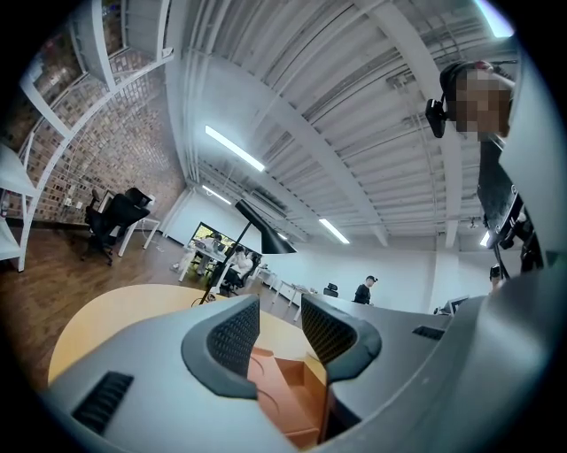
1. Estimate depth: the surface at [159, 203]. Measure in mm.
3085 millimeters.
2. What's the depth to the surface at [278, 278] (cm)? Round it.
544 centimeters.
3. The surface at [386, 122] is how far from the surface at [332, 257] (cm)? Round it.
397 centimeters.
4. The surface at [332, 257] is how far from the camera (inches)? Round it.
170 inches.
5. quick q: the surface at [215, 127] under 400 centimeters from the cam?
Yes.
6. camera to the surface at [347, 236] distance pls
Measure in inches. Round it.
167 inches.
